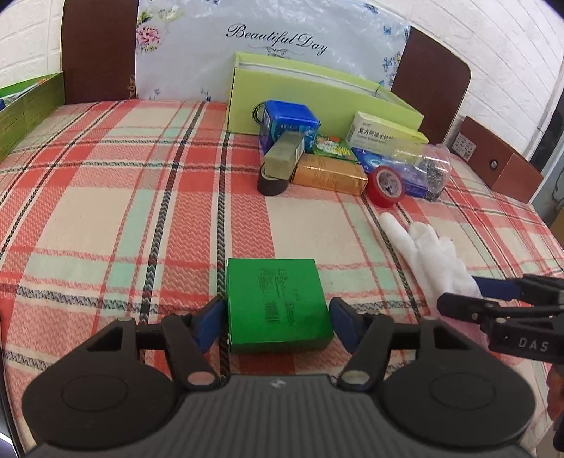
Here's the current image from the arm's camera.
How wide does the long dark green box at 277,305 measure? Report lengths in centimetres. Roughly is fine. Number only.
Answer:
5
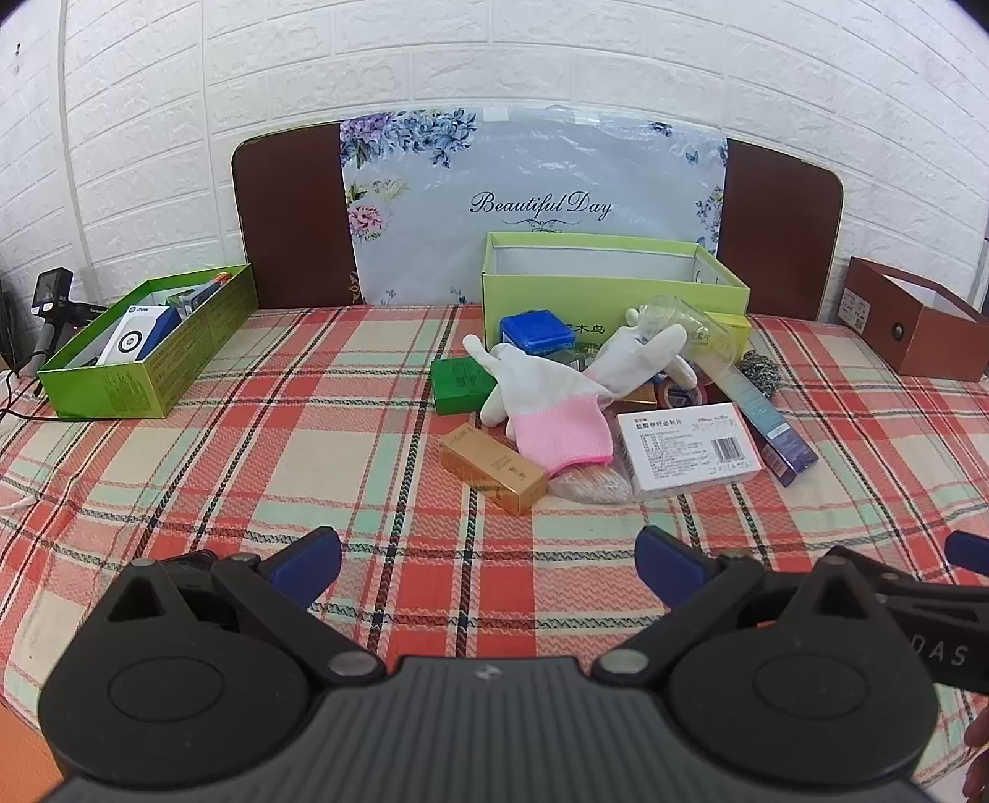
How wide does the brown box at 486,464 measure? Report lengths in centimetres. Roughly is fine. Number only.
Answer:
4
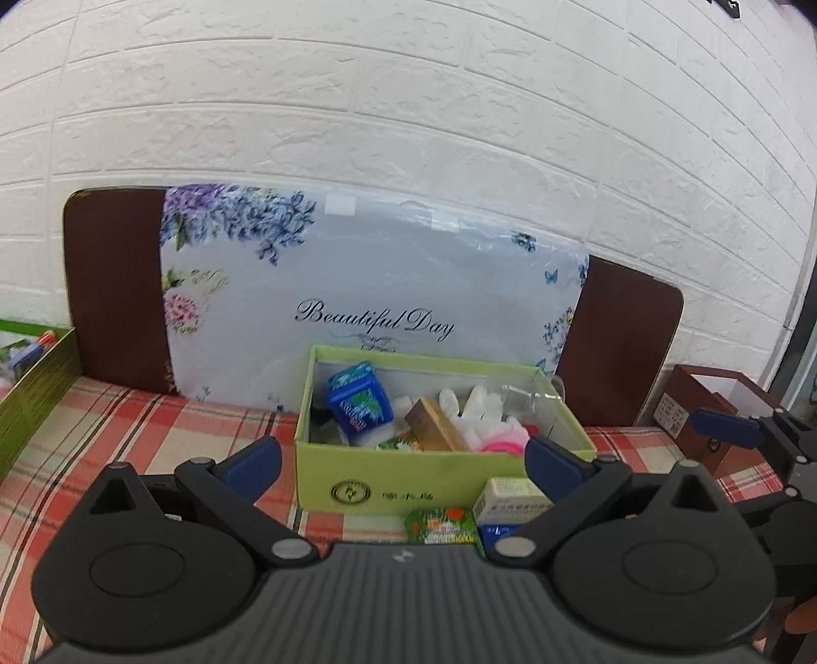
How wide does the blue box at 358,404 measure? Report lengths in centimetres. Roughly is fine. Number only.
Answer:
6
